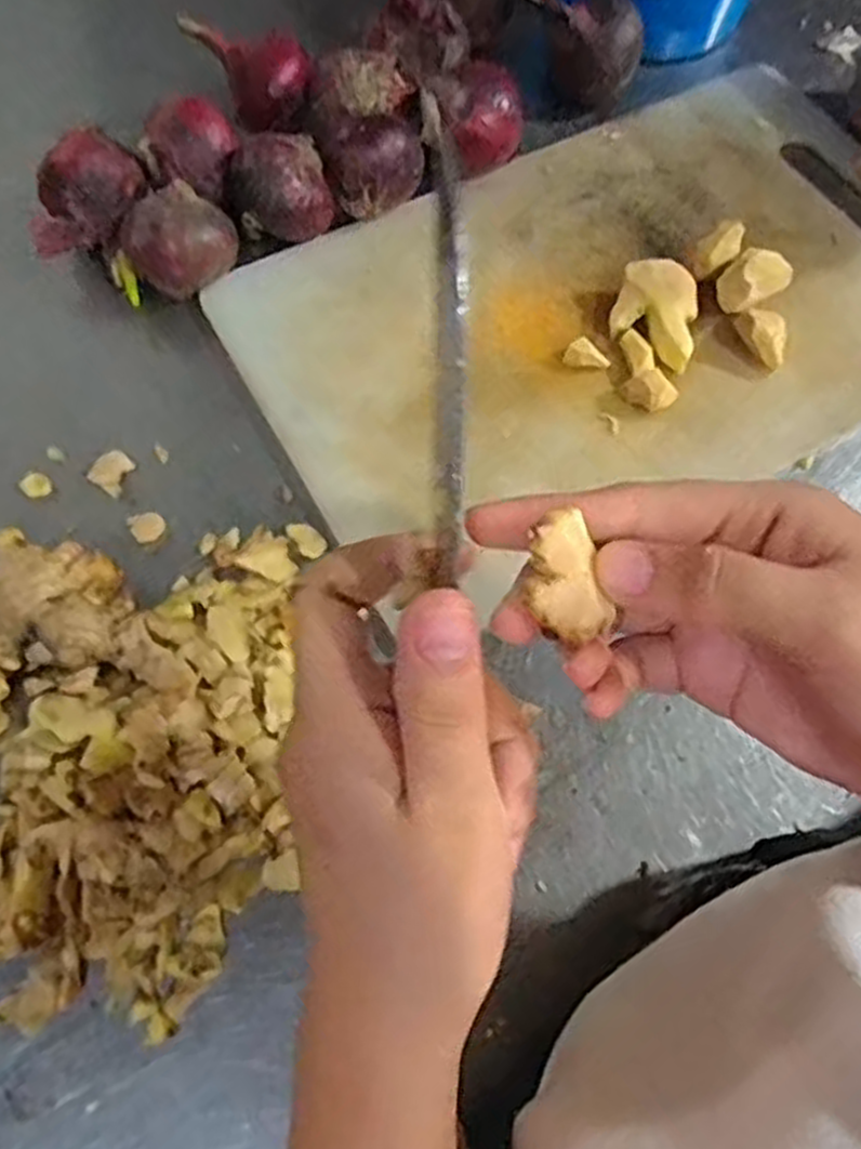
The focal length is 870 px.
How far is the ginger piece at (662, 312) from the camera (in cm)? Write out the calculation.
Endpoints: (669, 259), (670, 371)
True size ≈ 5.9 cm
Size in pixels = √((670 - 669)² + (371 - 259)²) = 112 px
Distance = focal length · true size / size in pixels = 870 · 5.9 / 112 = 45.8 cm
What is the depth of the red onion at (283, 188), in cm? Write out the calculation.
Endpoints: (282, 132), (283, 242)
True size ≈ 6.0 cm
Size in pixels = √((283 - 282)² + (242 - 132)²) = 110 px
Distance = focal length · true size / size in pixels = 870 · 6.0 / 110 = 47.5 cm
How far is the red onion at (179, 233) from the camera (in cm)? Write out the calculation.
Endpoints: (146, 194), (210, 284)
True size ≈ 5.8 cm
Size in pixels = √((210 - 146)² + (284 - 194)²) = 110 px
Distance = focal length · true size / size in pixels = 870 · 5.8 / 110 = 45.9 cm
